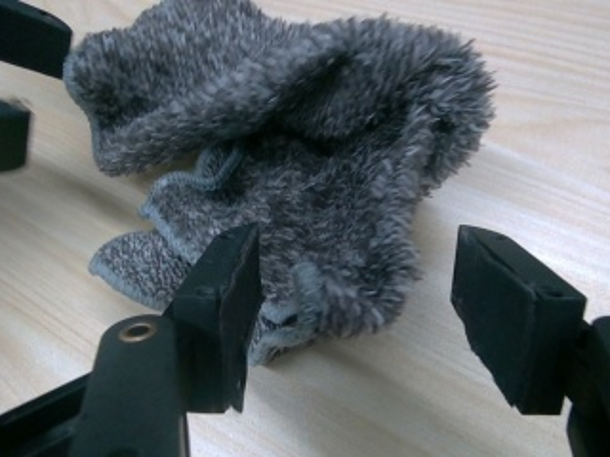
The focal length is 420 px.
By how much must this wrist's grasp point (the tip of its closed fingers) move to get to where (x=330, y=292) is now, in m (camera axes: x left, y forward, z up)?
(0.005, 0.013, -0.013)

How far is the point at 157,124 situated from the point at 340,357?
0.109m

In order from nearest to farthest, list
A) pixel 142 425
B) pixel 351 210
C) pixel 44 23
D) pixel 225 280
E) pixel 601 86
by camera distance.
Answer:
1. pixel 142 425
2. pixel 225 280
3. pixel 351 210
4. pixel 44 23
5. pixel 601 86

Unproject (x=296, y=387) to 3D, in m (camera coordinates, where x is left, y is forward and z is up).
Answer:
(0.003, 0.148, -0.057)

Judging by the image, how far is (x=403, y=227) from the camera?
0.127 metres

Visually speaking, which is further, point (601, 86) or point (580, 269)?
point (601, 86)

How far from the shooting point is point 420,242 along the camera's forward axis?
0.166m

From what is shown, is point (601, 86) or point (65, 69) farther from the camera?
point (601, 86)

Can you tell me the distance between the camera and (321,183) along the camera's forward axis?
0.160m

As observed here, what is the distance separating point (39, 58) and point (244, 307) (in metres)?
0.156

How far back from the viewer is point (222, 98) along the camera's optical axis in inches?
5.55

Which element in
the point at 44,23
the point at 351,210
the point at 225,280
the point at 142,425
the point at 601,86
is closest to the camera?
the point at 142,425

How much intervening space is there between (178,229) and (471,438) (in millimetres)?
125

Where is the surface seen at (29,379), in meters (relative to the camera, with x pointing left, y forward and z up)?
(0.109, 0.167, -0.060)

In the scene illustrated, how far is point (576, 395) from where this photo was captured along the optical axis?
0.067 metres

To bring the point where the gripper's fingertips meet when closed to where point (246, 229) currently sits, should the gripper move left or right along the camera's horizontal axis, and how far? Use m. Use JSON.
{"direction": "left", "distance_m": 0.027}

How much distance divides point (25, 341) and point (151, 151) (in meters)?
0.096

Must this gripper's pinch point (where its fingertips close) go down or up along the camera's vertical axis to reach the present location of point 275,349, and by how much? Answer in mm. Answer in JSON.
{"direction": "down", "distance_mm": 37}

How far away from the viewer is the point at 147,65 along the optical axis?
0.168 metres

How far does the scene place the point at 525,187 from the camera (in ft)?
0.559

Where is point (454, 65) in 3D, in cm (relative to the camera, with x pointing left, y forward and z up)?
(-4.6, 12.6, 5.0)

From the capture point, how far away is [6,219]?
0.209 metres

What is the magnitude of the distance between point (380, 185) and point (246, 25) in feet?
0.309

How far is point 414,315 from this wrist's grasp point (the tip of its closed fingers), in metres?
0.056

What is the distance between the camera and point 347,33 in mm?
127

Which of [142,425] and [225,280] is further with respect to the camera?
[225,280]

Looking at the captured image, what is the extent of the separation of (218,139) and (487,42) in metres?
0.154
